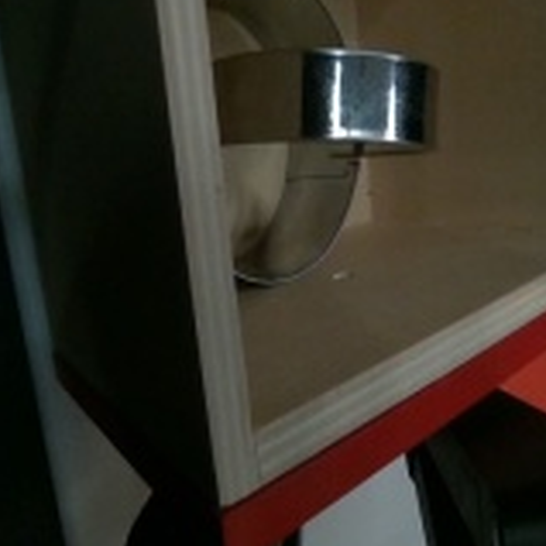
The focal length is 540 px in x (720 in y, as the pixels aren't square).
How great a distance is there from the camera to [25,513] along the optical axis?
0.157m

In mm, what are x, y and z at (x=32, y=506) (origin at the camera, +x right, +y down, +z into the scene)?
(-67, 49, 158)

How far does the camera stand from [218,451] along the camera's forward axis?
0.069 m

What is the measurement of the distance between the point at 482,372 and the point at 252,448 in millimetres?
48

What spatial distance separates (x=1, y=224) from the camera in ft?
0.490

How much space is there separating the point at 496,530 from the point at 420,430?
1.8 cm

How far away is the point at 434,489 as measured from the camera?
114 mm

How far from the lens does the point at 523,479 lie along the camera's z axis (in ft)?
0.244

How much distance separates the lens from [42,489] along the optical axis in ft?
0.521

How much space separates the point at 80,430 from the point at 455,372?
0.366 ft

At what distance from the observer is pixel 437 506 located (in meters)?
0.112

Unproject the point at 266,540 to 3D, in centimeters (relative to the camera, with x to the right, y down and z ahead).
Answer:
(-0.1, 2.7, 7.3)

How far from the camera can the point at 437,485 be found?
0.114 metres

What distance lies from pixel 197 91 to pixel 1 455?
0.398ft

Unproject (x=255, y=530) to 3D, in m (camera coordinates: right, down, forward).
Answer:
(-0.002, 0.026, 0.073)

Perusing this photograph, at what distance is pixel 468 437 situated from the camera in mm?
88
